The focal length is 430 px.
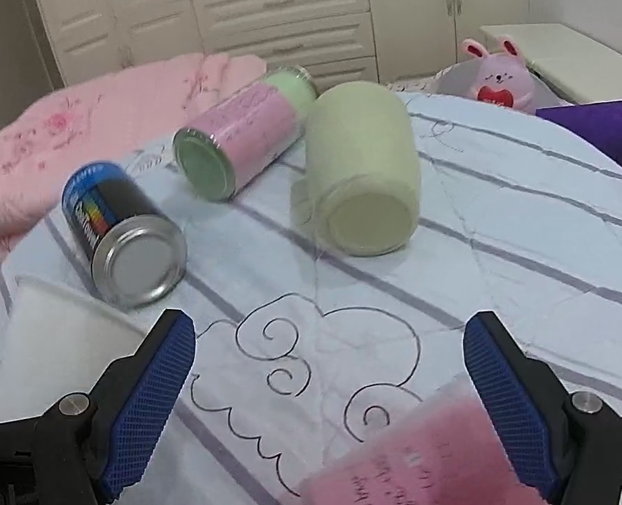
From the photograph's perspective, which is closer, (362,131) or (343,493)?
(343,493)

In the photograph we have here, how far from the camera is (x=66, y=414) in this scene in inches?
2.89

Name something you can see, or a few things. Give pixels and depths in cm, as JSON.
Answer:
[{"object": "pink translucent cup", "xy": [418, 489], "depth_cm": 10.6}, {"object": "striped round table", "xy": [581, 257], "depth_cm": 22.1}]

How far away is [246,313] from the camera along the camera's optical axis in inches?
9.66

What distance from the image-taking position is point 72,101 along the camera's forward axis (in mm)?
1216

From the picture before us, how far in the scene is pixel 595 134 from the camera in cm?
58.2

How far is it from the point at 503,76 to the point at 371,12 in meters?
1.413

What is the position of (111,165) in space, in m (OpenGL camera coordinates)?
(-0.155, 0.064, -0.304)

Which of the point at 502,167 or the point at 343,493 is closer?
the point at 343,493

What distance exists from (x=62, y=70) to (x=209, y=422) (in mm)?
2260

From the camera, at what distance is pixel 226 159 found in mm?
303

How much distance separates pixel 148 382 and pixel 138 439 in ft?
0.045

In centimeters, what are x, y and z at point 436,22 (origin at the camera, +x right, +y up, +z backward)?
(58.0, 104.9, -172.7)

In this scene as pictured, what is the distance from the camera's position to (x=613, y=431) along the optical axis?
0.063 metres

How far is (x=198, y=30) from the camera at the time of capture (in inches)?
68.49

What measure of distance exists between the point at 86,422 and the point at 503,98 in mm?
641

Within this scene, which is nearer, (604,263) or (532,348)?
(532,348)

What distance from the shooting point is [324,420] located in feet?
0.610
